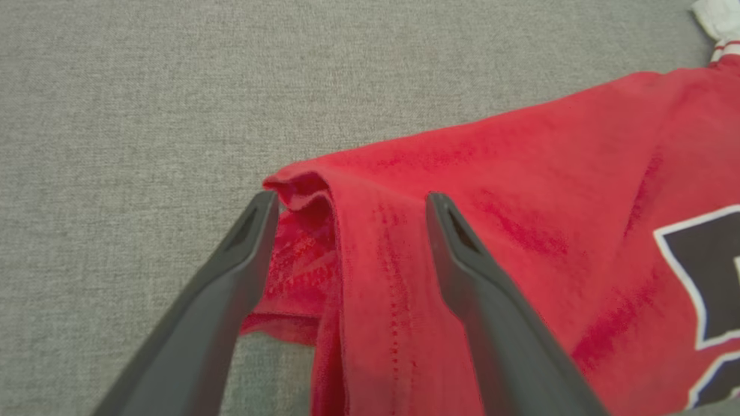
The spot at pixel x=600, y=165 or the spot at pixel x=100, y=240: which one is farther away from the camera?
The spot at pixel x=600, y=165 is the more distant one.

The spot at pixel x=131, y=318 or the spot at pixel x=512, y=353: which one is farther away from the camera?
The spot at pixel x=131, y=318 is the more distant one.

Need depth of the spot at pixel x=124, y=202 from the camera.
Roughly 5.2 inches.

